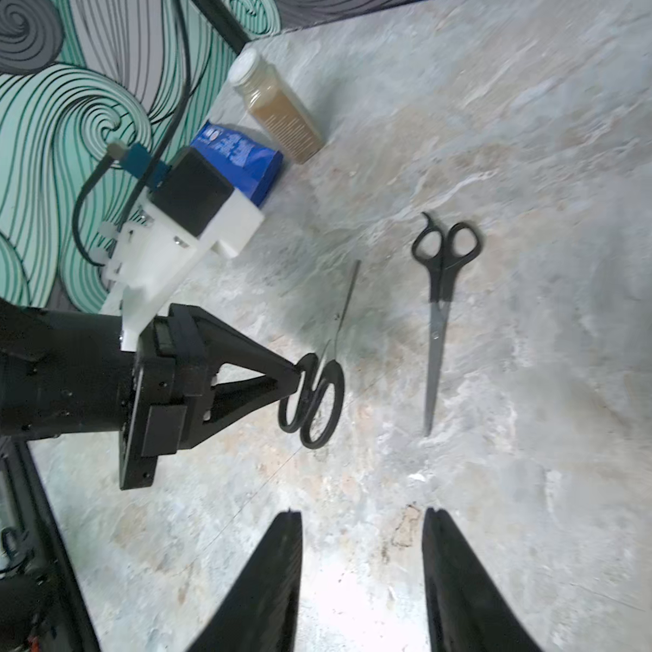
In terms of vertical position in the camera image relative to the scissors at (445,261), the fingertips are further down.
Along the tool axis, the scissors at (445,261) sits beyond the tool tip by 8.2 in.
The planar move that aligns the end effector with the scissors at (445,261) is 2.6 in right and 0.0 in up.
